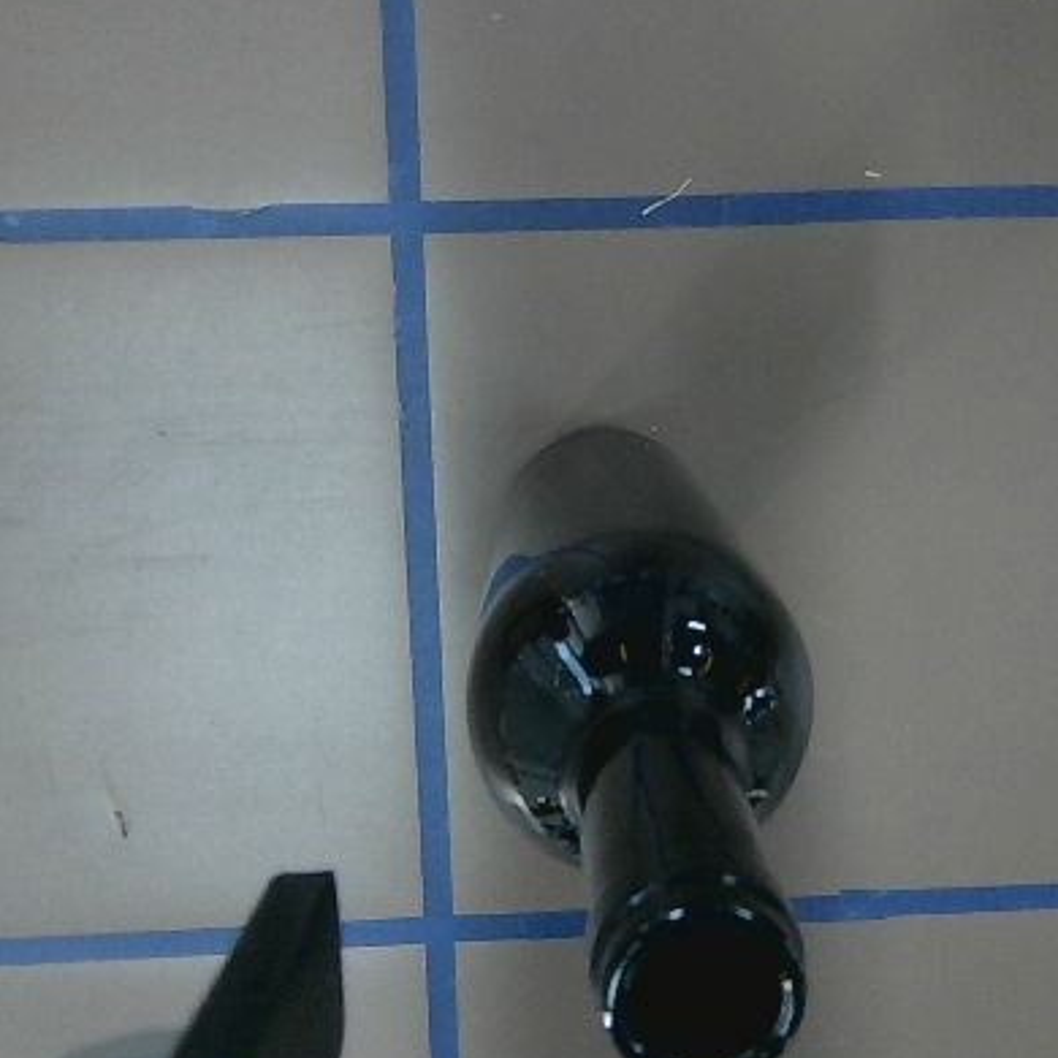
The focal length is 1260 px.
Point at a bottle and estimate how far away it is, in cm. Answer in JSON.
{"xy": [638, 693], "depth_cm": 23.1}
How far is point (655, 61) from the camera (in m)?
0.382
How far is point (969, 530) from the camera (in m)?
0.414
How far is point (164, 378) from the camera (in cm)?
39.1
